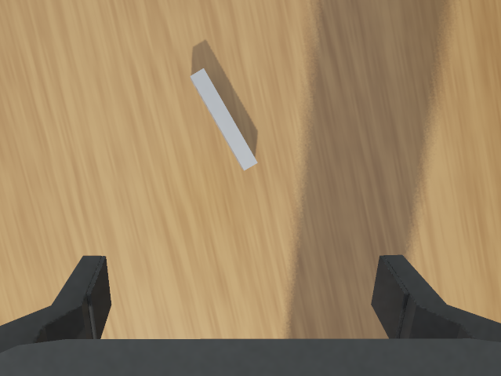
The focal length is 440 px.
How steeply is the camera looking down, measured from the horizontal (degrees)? 81
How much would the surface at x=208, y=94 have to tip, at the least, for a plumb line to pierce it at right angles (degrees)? 0
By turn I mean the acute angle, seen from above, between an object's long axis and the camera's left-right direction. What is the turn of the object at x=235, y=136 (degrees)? 60
